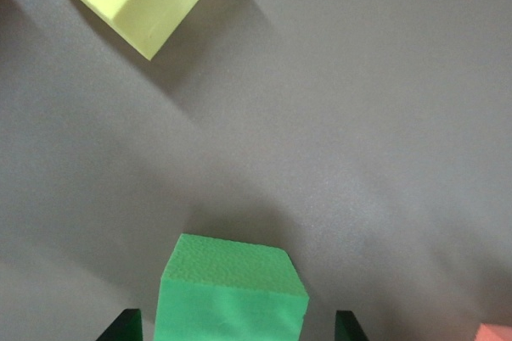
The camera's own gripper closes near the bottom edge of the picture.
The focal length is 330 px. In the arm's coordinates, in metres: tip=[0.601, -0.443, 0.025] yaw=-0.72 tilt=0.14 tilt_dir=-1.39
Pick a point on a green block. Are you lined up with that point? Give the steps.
Green block: pixel (227, 332)
Spot straight below the gripper: (238, 328)
Gap right in the image: about -0.005 m
Gap up in the image: about 0.017 m
Image right, in the arm's axes = (cos(yaw), sin(yaw)) = (cos(-0.72), sin(-0.72)) = (0.752, -0.659)
Image up, in the arm's axes = (-sin(yaw), cos(yaw)) = (0.659, 0.752)
Move = gap right * image right + gap up * image up = -0.005 * (0.752, -0.659) + 0.017 * (0.659, 0.752) = (0.007, 0.016) m
New position = tip + move = (0.601, -0.443) + (0.007, 0.016) = (0.608, -0.427) m
Length of the move = sqrt(0.007^2 + 0.016^2) = 0.017 m
Lined up (within 0.02 m)? 0.017 < 0.02, so yes
